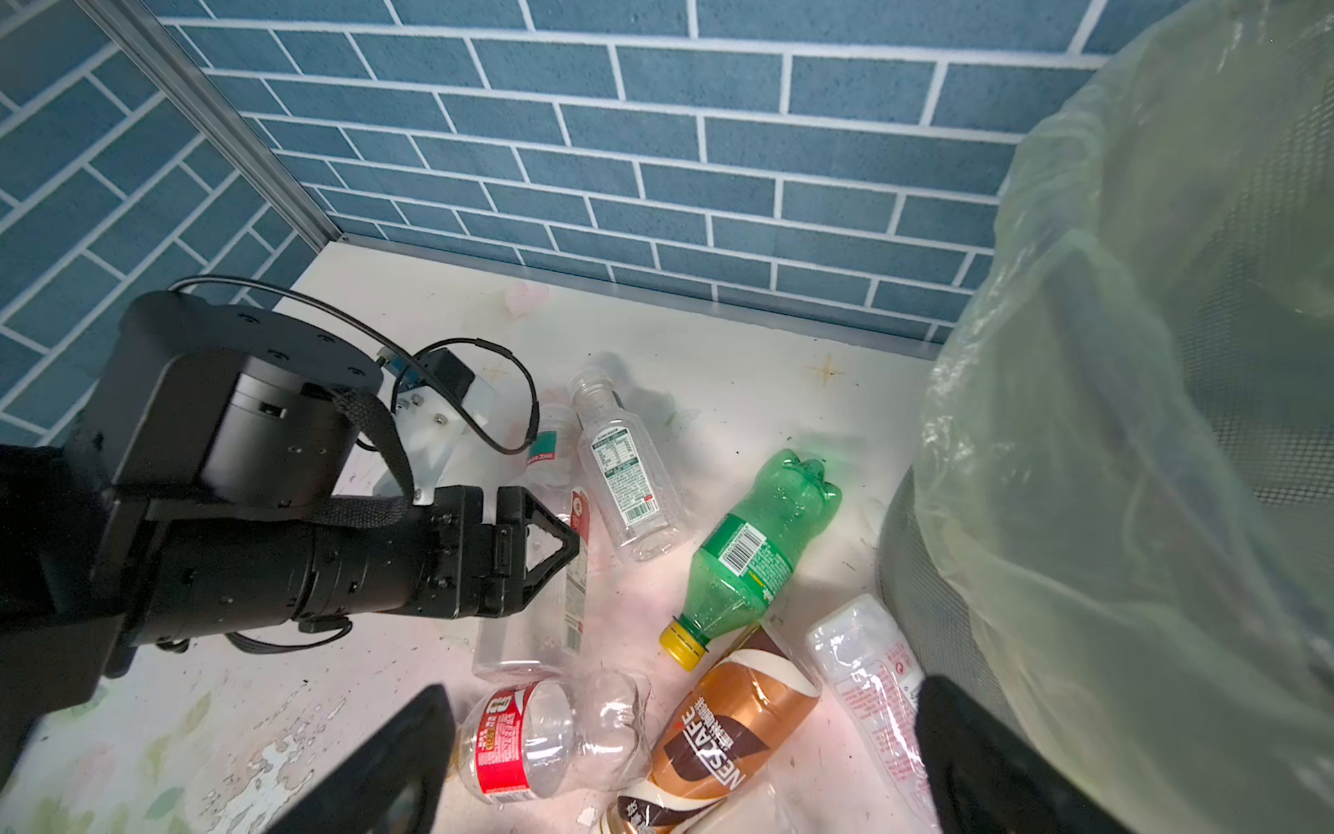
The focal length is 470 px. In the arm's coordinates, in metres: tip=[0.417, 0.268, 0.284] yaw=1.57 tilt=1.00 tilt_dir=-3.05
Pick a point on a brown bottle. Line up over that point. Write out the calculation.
Brown bottle: pixel (728, 721)
Spot straight below the gripper: (725, 720)
Offset right in the picture ~ 0.002 m
Offset up in the picture ~ -0.001 m
Picture right, in the arm's axes = (cos(yaw), sin(yaw)) = (cos(1.57), sin(1.57)) = (0.001, 1.000)
Picture up, in the arm's axes = (-sin(yaw), cos(yaw)) = (-1.000, 0.001)
Move = offset right * picture right + offset up * picture up = 0.002 * (0.001, 1.000) + (-0.001) * (-1.000, 0.001) = (0.001, 0.002) m
Target = tip + move = (0.417, 0.268) + (0.001, 0.002) = (0.418, 0.270) m
Length of the move = sqrt(0.001**2 + 0.002**2) = 0.002 m
Lined up before moving (within 0.02 m)? 0.002 < 0.02, so yes
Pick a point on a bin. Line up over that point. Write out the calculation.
Bin: pixel (1155, 433)
Spot straight below the gripper: (725, 720)
Offset right in the picture ~ 0.095 m
Offset up in the picture ~ 0.040 m
Picture right, in the arm's axes = (cos(yaw), sin(yaw)) = (cos(1.57), sin(1.57)) = (0.001, 1.000)
Picture up, in the arm's axes = (-sin(yaw), cos(yaw)) = (-1.000, 0.001)
Move = offset right * picture right + offset up * picture up = 0.095 * (0.001, 1.000) + 0.040 * (-1.000, 0.001) = (-0.040, 0.095) m
Target = tip + move = (0.417, 0.268) + (-0.040, 0.095) = (0.377, 0.363) m
Length of the move = sqrt((-0.040)**2 + 0.095**2) = 0.103 m
Lined up before moving (within 0.02 m)? 0.103 >= 0.02, so no
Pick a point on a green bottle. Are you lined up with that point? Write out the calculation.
Green bottle: pixel (751, 550)
Spot straight below the gripper: (725, 720)
Offset right in the picture ~ 0.024 m
Offset up in the picture ~ 0.092 m
Picture right, in the arm's axes = (cos(yaw), sin(yaw)) = (cos(1.57), sin(1.57)) = (0.001, 1.000)
Picture up, in the arm's axes = (-sin(yaw), cos(yaw)) = (-1.000, 0.001)
Move = offset right * picture right + offset up * picture up = 0.024 * (0.001, 1.000) + 0.092 * (-1.000, 0.001) = (-0.092, 0.024) m
Target = tip + move = (0.417, 0.268) + (-0.092, 0.024) = (0.325, 0.292) m
Length of the move = sqrt((-0.092)**2 + 0.024**2) = 0.095 m
Lined up (within 0.02 m)? 0.095 >= 0.02, so no
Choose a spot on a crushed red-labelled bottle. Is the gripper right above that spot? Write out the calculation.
Crushed red-labelled bottle: pixel (533, 744)
Spot straight below the gripper: (725, 720)
Offset right in the picture ~ -0.113 m
Offset up in the picture ~ -0.011 m
Picture right, in the arm's axes = (cos(yaw), sin(yaw)) = (cos(1.57), sin(1.57)) = (0.001, 1.000)
Picture up, in the arm's axes = (-sin(yaw), cos(yaw)) = (-1.000, 0.001)
Move = offset right * picture right + offset up * picture up = -0.113 * (0.001, 1.000) + (-0.011) * (-1.000, 0.001) = (0.011, -0.113) m
Target = tip + move = (0.417, 0.268) + (0.011, -0.113) = (0.428, 0.155) m
Length of the move = sqrt(0.011**2 + (-0.113)**2) = 0.114 m
Lined up (within 0.02 m)? 0.114 >= 0.02, so no
